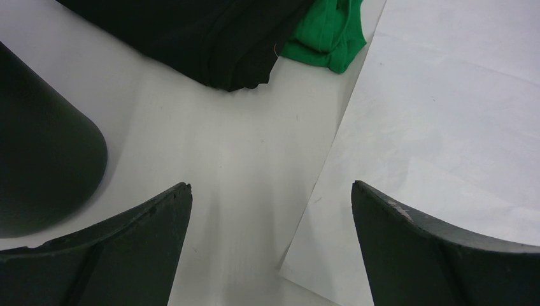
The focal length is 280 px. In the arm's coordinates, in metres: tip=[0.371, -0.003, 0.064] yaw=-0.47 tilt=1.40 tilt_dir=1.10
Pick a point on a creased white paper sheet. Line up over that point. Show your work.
Creased white paper sheet: pixel (437, 139)
Where the gripper would land: (270, 216)
Error right in the picture: about 0.138 m
Error up in the picture: about 0.063 m
Picture right, in the arm's axes = (cos(yaw), sin(yaw)) = (cos(-0.47), sin(-0.47)) = (0.892, -0.453)
Picture up, in the arm's axes = (-sin(yaw), cos(yaw)) = (0.453, 0.892)
Move = error right * picture right + error up * picture up = 0.138 * (0.892, -0.453) + 0.063 * (0.453, 0.892) = (0.152, -0.006) m
New position = tip + move = (0.371, -0.003) + (0.152, -0.006) = (0.523, -0.009) m
Distance to move = sqrt(0.152^2 + (-0.006)^2) = 0.152 m
Lined up to begin with (within 0.02 m)? 0.152 >= 0.02, so no
